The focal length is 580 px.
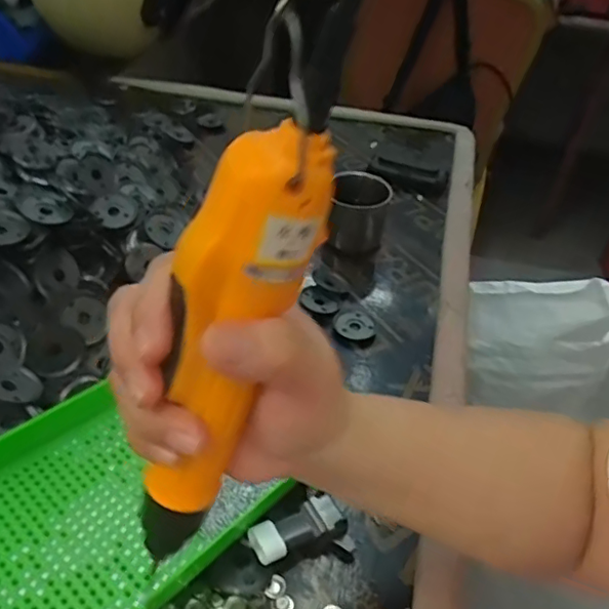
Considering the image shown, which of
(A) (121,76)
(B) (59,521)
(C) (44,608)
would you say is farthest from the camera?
(A) (121,76)

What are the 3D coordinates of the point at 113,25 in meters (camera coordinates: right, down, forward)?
(-0.314, -0.458, 0.948)

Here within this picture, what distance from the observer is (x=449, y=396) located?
19.68 inches

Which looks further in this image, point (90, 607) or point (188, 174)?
point (188, 174)

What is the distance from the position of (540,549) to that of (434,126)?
0.78 m

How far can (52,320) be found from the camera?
455 millimetres

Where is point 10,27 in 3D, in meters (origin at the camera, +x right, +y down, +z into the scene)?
(-0.490, -0.463, 0.964)

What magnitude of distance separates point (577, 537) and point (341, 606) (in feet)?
0.52

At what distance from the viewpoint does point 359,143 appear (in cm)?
89.4

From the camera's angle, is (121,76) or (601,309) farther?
(121,76)

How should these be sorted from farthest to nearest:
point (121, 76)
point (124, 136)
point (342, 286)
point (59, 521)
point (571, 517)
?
point (121, 76) → point (124, 136) → point (342, 286) → point (59, 521) → point (571, 517)

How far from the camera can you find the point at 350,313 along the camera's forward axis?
58.3 cm

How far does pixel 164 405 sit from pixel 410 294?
0.43 m

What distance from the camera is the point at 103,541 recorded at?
1.188ft

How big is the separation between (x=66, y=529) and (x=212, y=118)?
706mm

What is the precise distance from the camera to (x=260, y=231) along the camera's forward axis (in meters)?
0.17

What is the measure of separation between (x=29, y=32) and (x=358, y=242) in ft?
2.54

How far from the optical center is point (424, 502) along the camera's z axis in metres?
0.29

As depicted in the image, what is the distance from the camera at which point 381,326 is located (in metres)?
0.57

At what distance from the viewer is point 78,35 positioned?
3.142 feet

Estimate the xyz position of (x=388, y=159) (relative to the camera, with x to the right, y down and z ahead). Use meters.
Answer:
(0.116, -0.202, 0.806)

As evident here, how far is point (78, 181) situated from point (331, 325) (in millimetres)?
278

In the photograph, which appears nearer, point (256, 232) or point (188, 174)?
point (256, 232)
